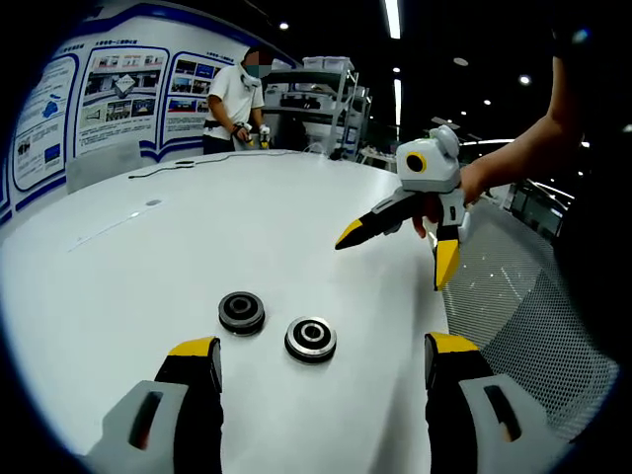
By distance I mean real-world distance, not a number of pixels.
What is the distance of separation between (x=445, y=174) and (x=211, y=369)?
0.251 metres

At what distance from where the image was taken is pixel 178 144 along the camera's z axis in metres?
1.736

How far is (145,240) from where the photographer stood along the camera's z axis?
246mm

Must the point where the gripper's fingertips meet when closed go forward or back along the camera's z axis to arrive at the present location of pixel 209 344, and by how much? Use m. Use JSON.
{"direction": "back", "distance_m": 0.027}

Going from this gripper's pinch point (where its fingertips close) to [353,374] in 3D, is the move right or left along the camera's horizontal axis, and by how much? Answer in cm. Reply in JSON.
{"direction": "right", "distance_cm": 2.3}

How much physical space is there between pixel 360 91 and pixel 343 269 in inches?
137.00

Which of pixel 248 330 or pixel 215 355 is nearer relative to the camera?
pixel 215 355

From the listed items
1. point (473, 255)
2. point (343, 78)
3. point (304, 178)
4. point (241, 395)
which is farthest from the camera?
point (343, 78)

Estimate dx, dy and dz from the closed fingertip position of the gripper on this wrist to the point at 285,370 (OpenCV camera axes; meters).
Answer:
(-0.031, 0.043, 0.026)

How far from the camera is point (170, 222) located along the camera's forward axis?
12.01 inches

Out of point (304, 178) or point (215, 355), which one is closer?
point (215, 355)

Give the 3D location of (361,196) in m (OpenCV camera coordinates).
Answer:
(0.132, -0.148, 0.643)

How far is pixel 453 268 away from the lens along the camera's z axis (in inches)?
6.99

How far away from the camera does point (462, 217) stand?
190 millimetres

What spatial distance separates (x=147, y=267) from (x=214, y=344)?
0.656 ft

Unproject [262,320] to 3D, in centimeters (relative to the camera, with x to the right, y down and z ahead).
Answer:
(-5.2, 6.9, 17.2)

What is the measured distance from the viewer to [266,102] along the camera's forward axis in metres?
2.265

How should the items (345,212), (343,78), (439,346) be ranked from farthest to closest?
(343,78) > (345,212) > (439,346)

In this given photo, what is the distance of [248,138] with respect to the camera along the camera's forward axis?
1.357 meters

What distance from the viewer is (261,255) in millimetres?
276

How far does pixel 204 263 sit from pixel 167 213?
0.203 metres

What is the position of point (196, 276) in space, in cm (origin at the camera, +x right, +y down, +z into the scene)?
(-14.6, 3.9, 21.3)

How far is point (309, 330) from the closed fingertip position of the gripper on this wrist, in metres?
0.050

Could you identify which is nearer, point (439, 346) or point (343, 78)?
point (439, 346)

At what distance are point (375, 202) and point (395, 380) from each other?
53.2 cm

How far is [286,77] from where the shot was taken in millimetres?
2090

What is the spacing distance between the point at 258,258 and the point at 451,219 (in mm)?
243
